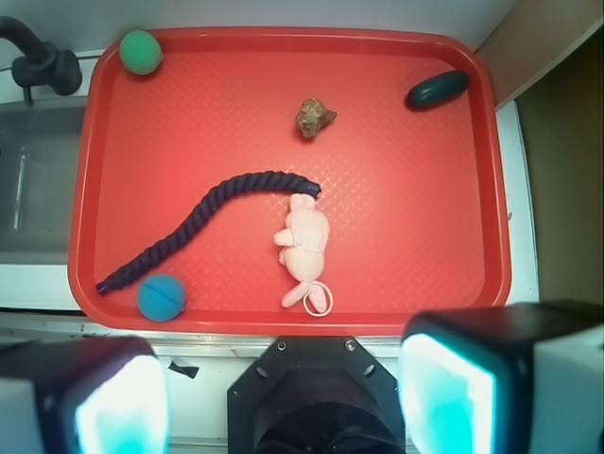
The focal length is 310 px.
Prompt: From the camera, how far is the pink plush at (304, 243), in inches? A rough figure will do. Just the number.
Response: 11

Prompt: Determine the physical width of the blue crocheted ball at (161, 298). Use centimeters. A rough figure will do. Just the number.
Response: 4

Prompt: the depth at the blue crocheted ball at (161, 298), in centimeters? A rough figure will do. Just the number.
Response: 25

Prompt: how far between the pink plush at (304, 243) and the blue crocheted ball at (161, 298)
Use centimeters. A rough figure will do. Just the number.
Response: 13

